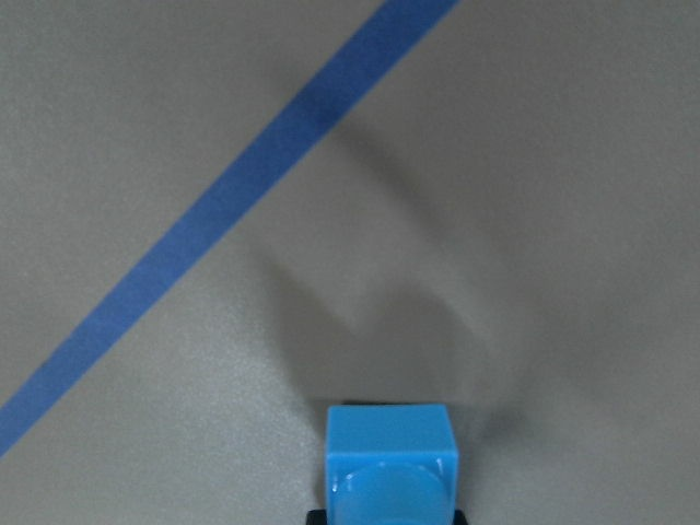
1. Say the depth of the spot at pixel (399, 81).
11.8 cm
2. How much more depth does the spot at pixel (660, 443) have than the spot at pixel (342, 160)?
3.0 cm
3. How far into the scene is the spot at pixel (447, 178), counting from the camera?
12.5 cm
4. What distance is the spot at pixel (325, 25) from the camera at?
11.3 cm
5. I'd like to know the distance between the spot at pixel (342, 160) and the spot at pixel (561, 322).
7.4 cm
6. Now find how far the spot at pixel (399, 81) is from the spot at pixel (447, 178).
2.6 cm
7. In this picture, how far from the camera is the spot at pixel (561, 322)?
14.0 cm
